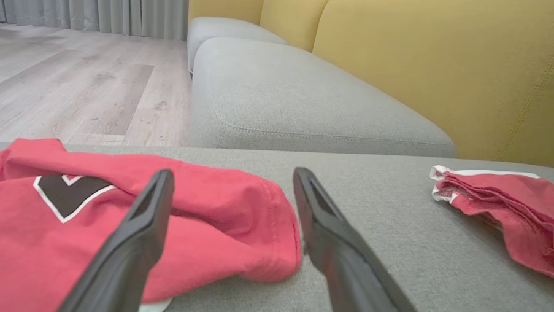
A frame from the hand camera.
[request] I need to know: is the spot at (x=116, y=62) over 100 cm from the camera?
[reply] Yes
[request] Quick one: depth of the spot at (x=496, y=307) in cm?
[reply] 22.0
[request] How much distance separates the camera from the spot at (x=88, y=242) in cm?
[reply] 16.1
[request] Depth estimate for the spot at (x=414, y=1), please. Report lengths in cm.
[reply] 97.8
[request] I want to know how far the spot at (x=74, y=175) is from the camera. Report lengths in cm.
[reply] 18.2
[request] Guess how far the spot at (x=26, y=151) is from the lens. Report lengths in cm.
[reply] 18.0
